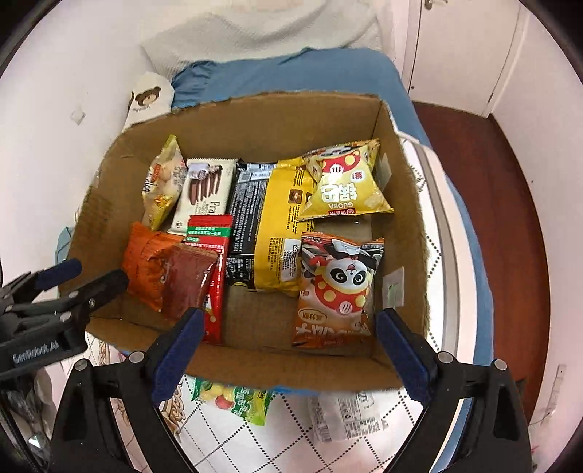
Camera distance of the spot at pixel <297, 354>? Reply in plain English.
From where the picture was taken, the spot at pixel <297, 354> is about 216 millimeters away.
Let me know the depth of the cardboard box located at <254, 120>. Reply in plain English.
The photo places the cardboard box located at <254, 120> at a depth of 235 millimeters.
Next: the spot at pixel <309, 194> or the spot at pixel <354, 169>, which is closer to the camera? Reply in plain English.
In the depth comparison of the spot at pixel <309, 194> and the spot at pixel <354, 169>, the closer one is the spot at pixel <354, 169>.
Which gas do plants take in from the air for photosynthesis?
Carbon dioxide
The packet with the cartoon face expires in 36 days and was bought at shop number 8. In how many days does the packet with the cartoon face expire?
36 days
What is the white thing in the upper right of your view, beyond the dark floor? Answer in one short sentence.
It is a door.
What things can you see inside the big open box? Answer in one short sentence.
I can see several packets in yellow, black and yellow, orange, red and green, and white and brown, and one with a cartoon face.
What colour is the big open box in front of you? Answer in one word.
Brown
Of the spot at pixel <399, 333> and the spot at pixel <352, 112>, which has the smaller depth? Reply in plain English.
The spot at pixel <399, 333> and the spot at pixel <352, 112> differ in depth, and the closer of them is the spot at pixel <399, 333>.
